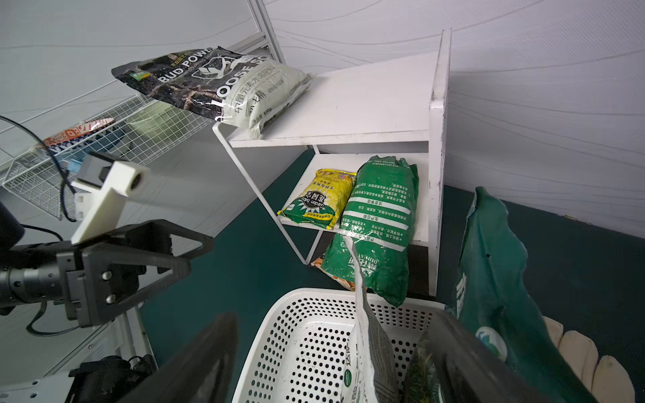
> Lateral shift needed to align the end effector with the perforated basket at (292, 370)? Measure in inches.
My estimate is 2.7 inches to the left.
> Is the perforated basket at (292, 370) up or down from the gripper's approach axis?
It's down.
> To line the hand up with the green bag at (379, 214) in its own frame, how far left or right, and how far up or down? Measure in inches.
It's 3.0 inches to the right and 3.4 inches down in the gripper's frame.
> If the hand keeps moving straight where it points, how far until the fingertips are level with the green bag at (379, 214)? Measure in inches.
9.2 inches ahead.
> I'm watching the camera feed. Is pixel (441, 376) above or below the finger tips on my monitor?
Pixel (441, 376) appears below the finger tips in the photo.
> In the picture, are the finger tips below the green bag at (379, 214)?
Yes.
